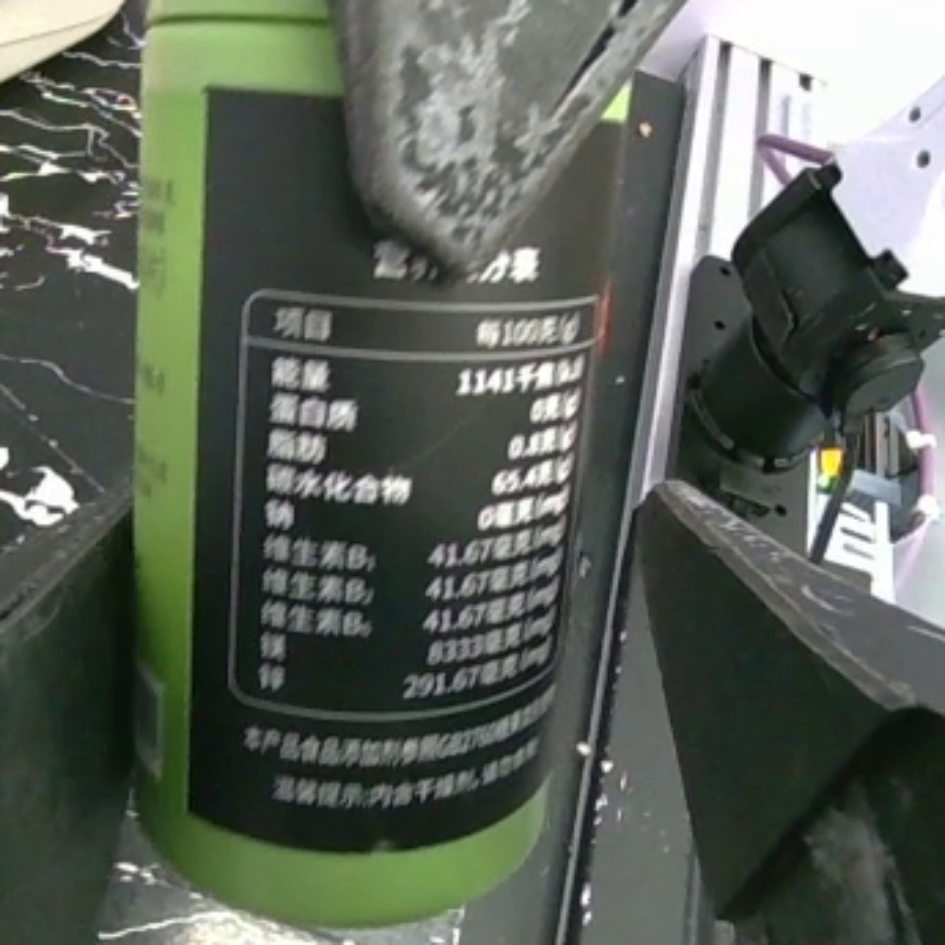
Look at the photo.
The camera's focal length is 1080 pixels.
Q: By how much, and which way, is the green bottle off to the side of the gripper?
A: left: 3 mm
Q: The green bottle is how far from the camera?
(1) 51 mm (2) 98 mm
A: (2) 98 mm
